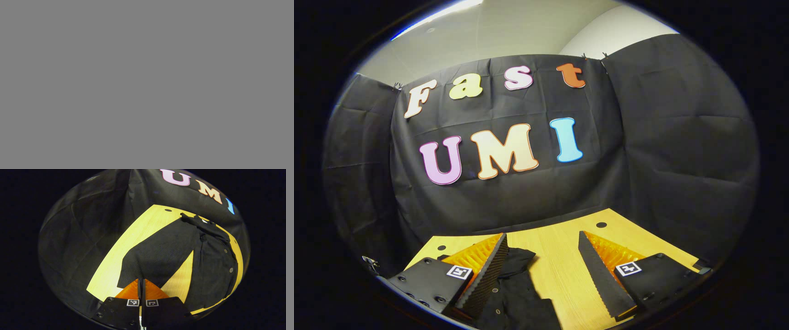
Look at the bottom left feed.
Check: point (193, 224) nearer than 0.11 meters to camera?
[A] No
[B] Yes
A
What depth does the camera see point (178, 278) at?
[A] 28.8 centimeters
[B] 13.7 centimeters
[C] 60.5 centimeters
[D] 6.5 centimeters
B
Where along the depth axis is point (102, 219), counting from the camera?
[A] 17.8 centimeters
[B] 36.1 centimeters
B
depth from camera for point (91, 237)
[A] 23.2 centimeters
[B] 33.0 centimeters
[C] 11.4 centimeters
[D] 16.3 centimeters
B
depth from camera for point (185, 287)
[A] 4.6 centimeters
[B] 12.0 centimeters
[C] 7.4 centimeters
B
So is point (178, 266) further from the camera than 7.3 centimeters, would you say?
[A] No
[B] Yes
B
